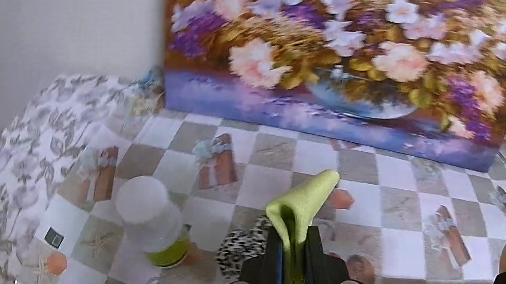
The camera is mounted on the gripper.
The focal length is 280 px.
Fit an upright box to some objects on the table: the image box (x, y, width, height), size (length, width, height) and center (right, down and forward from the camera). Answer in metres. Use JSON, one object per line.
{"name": "white plastic bottle", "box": [114, 176, 75, 91], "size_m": [0.057, 0.051, 0.103], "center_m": [-0.096, 0.088, 0.255]}

